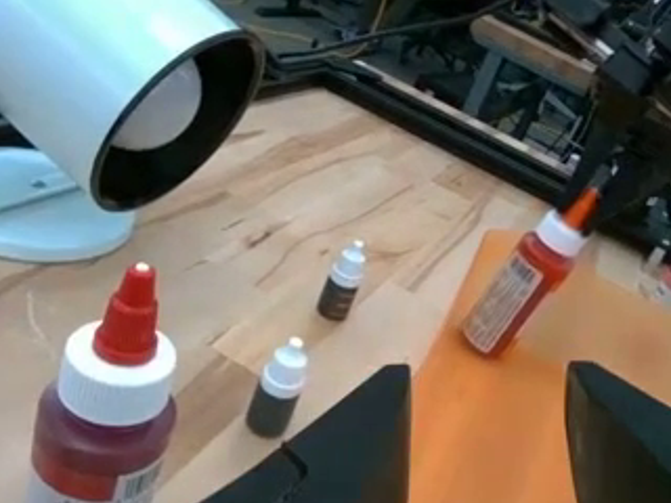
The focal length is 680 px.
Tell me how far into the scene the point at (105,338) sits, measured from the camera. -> 17.7 cm
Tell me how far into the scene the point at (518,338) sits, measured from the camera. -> 44.4 cm
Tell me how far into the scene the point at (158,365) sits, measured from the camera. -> 18.3 cm
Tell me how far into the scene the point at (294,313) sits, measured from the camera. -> 39.6 cm
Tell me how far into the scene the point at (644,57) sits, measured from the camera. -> 33.5 cm
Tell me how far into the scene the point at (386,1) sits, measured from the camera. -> 453.5 cm
